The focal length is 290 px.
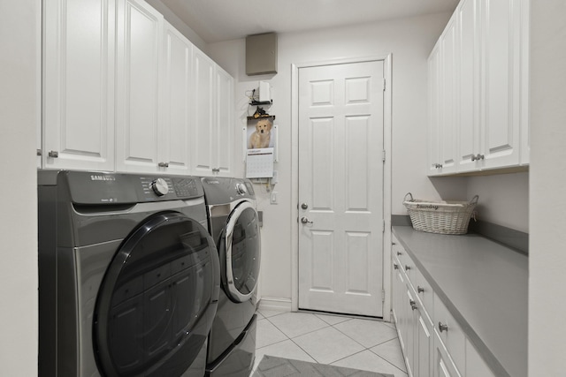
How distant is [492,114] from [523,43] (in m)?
0.33

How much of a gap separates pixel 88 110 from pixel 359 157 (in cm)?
205

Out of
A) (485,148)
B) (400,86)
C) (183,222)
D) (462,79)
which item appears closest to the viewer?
(183,222)

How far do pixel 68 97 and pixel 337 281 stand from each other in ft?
7.77

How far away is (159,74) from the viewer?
1.79m

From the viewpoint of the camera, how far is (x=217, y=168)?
256 centimetres

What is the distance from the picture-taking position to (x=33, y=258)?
1.63 ft

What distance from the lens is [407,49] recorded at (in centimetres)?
252

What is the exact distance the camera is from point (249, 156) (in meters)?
2.85

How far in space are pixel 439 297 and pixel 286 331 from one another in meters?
1.69

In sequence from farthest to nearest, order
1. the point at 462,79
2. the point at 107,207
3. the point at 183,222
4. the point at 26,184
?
the point at 462,79
the point at 183,222
the point at 107,207
the point at 26,184

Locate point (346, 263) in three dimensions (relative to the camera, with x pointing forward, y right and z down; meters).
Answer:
(2.65, 0.58, 0.69)

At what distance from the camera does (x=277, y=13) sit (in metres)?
2.45

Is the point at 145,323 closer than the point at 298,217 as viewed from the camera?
Yes

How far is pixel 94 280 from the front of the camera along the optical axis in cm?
76

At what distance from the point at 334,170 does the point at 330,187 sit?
161 mm

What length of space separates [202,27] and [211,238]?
2279 millimetres

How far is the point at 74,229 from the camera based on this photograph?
2.36ft

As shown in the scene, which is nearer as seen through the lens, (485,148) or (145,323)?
(145,323)

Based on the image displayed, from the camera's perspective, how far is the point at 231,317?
1469mm

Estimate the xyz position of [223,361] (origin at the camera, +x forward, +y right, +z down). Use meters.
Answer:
(1.38, -0.28, 0.83)

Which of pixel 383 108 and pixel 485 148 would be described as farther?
pixel 383 108

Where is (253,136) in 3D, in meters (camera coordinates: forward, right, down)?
(2.88, -0.29, -0.52)
